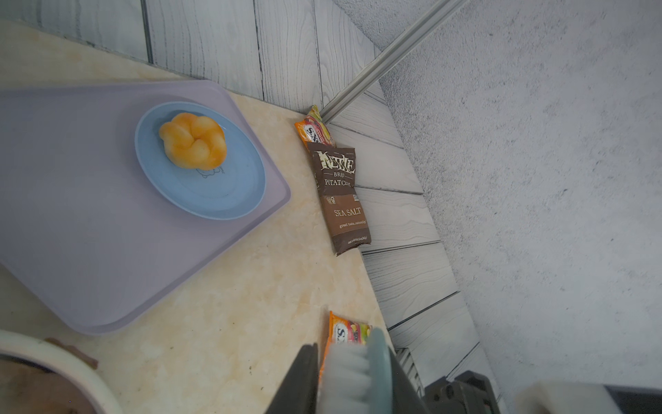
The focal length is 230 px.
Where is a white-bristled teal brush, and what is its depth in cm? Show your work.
Position in the image: (357, 381)
Endpoints: (324, 371), (391, 371)
Size in pixels = 391 - 324 = 67 px
Actual size: about 2.1 cm
Distance = focal length * actual size / size in pixels = 230 * 2.1 / 67 = 7.2 cm
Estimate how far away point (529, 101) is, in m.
0.556
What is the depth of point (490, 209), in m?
0.646
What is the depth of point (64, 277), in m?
0.243
